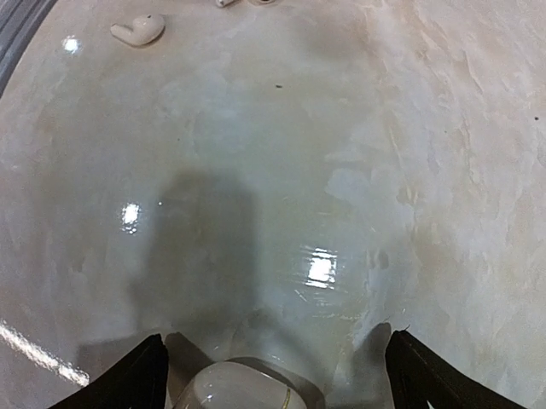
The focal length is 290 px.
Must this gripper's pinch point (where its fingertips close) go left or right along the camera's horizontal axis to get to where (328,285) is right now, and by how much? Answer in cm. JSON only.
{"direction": "right", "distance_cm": 1.9}

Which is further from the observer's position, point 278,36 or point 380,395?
point 278,36

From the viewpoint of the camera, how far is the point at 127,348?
0.096 meters

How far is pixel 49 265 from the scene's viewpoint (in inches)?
3.92

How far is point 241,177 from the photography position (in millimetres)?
108

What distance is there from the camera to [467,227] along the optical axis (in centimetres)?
10.7

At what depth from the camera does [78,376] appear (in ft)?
0.301

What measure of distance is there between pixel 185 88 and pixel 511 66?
0.622 feet

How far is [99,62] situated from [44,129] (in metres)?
0.043

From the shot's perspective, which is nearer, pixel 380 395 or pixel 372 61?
pixel 380 395

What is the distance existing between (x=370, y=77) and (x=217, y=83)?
68mm

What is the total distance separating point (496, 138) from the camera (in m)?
0.115

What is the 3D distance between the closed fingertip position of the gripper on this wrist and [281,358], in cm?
0.7

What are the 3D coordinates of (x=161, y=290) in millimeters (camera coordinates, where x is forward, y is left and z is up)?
(100, 42, -33)

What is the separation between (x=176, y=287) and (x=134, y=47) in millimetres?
114

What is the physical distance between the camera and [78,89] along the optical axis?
114mm

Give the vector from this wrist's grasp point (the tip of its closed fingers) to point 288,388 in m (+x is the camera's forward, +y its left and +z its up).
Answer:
(-0.004, -0.004, -0.013)

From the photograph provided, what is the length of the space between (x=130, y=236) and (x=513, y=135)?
191 mm

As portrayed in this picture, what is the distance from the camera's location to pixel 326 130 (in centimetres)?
11.2

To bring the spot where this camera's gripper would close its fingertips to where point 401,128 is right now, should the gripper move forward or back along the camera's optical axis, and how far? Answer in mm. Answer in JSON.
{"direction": "forward", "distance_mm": 21}

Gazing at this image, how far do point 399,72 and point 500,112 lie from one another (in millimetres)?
64

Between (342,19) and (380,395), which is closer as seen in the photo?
(380,395)

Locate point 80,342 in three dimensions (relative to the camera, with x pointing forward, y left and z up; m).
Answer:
(0.095, 0.082, -0.059)

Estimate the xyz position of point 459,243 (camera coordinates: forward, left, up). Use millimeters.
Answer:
(106, -79, -17)

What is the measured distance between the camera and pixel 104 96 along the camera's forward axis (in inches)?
4.45
